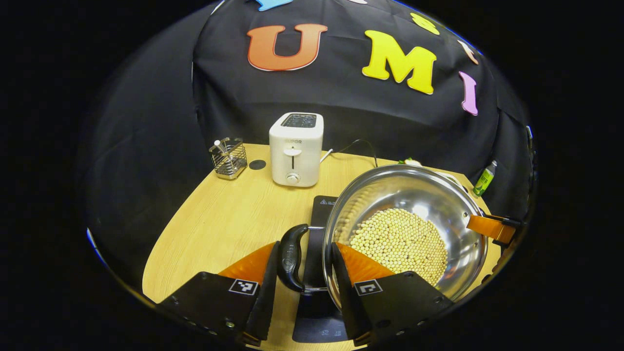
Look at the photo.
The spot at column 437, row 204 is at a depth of 21 cm.
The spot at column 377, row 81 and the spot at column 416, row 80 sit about 19 cm from each other.
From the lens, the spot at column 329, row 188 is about 40 cm away.
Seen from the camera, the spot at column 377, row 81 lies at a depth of 44 cm.
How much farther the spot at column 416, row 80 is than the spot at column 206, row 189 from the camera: 5 cm.
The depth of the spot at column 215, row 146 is 32 cm.
